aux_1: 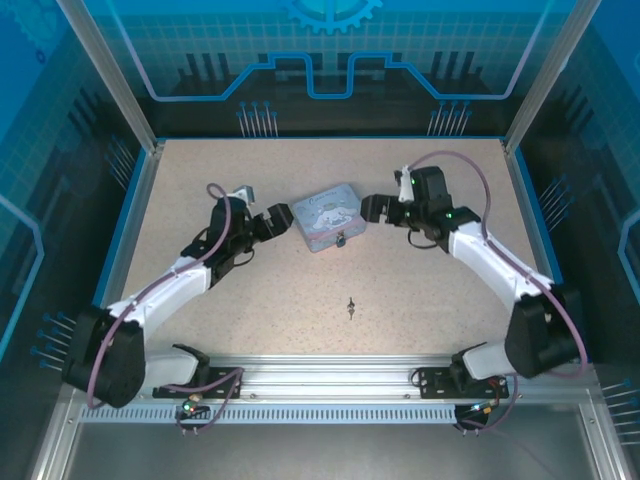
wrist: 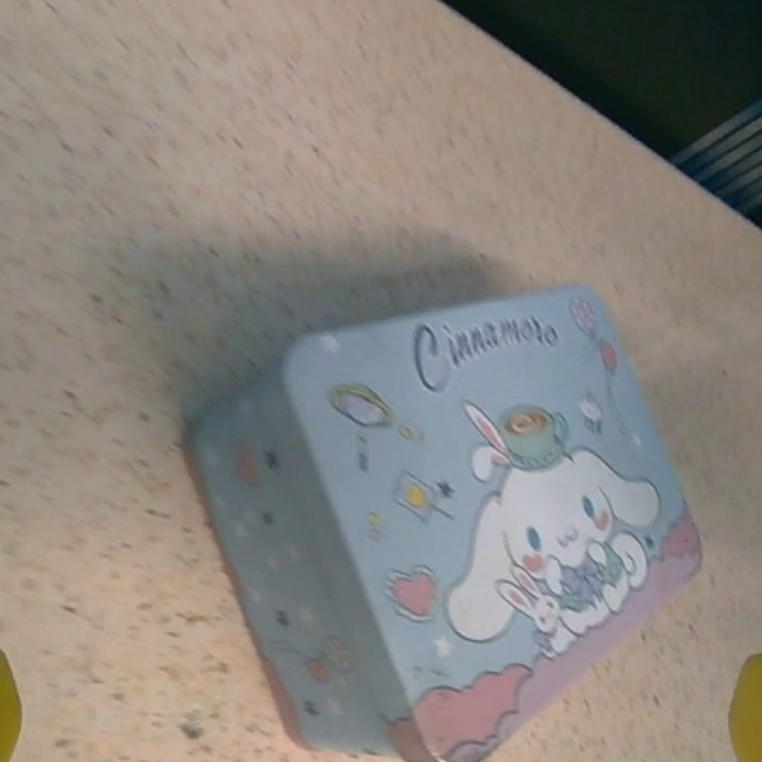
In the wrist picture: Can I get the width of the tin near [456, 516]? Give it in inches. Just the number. 5.0
